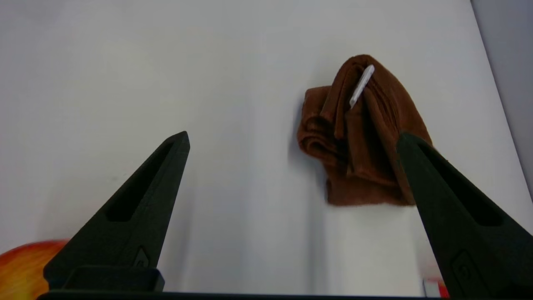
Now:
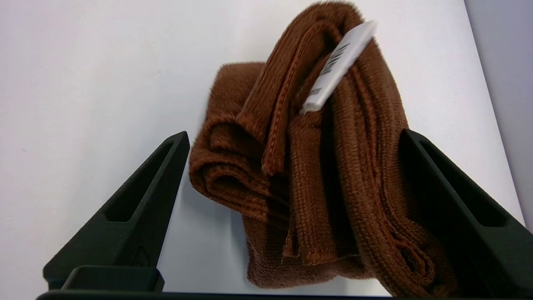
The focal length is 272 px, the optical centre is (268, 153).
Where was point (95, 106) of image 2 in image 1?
[234, 117]
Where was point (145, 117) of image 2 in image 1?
[259, 122]
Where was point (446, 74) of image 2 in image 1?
[463, 84]
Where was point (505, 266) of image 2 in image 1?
on the gripper
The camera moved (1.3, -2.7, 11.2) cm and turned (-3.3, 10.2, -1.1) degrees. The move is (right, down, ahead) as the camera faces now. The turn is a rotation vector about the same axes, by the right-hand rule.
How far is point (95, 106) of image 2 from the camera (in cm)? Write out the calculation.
In image 1: (234, 117)
Lens distortion: small
Corrected for the turn = (234, 117) rotated by (3.3, -10.2, 1.1) degrees = (183, 98)
Parallax in x = 183 - 95 = 88 px
Pixels from centre = 183 - 268 = -85 px
Depth = (focal length × move right - pixels from centre × move ahead) / parallax = (272 × 1.3 - (-85) × 11.2) / 88 = (353.6 - (-952)) / 88 = 1305.6 / 88 = 14.8 cm
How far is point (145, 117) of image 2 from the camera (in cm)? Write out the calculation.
In image 1: (259, 122)
Lens distortion: small
Corrected for the turn = (259, 122) rotated by (3.3, -10.2, 1.1) degrees = (210, 104)
Parallax in x = 210 - 145 = 65 px
Pixels from centre = 210 - 268 = -58 px
Depth = (focal length × move right - pixels from centre × move ahead) / parallax = (272 × 1.3 - (-58) × 11.2) / 65 = (353.6 - (-649.6)) / 65 = 1003.2 / 65 = 15.4 cm
